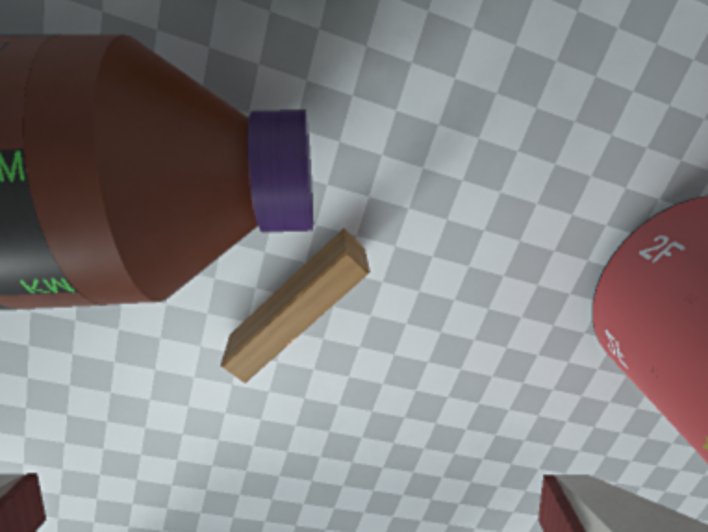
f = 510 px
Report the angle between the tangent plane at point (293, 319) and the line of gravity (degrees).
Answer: 90°
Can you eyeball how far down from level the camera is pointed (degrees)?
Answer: 67°
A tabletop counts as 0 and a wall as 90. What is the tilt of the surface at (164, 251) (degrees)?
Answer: 43°
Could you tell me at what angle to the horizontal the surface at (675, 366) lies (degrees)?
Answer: 90°
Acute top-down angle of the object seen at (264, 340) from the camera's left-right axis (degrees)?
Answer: 44°
